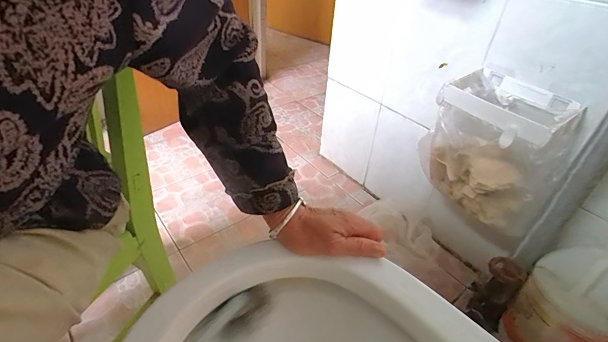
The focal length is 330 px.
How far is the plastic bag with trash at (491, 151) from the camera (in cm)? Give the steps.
Edges: (527, 83), (474, 219)
Real size ≈ 27.8 cm
Apparent size = √((527 - 474)² + (219 - 83)²) = 146 px
Distance = focal length · real size / apparent size = 330 · 27.8 / 146 = 62.8 cm
